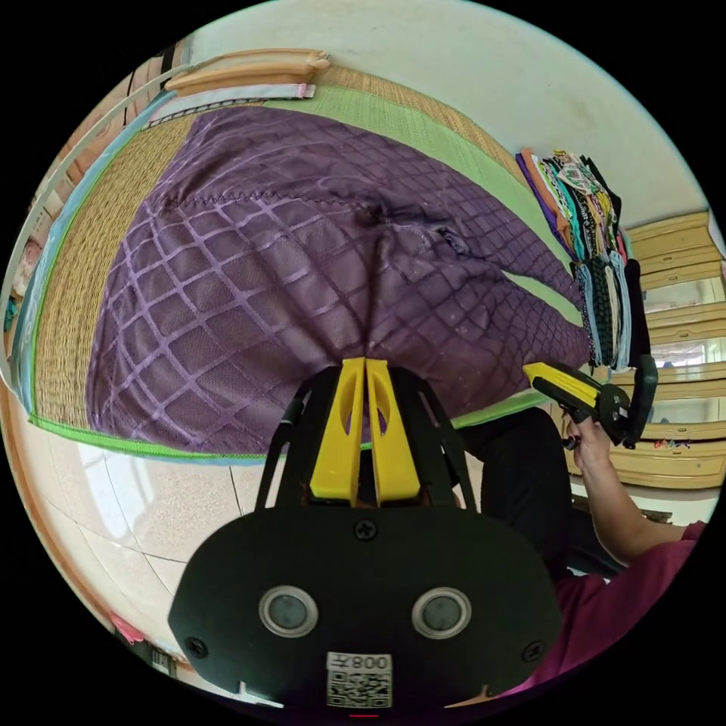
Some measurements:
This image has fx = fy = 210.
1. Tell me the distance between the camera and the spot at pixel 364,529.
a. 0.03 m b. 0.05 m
b
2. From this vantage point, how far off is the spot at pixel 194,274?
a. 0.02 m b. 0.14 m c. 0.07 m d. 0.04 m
b
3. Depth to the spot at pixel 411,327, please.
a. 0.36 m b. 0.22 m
b
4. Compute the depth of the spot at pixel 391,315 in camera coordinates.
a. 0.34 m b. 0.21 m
b
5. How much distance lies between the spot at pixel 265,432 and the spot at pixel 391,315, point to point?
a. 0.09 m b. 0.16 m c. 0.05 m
b
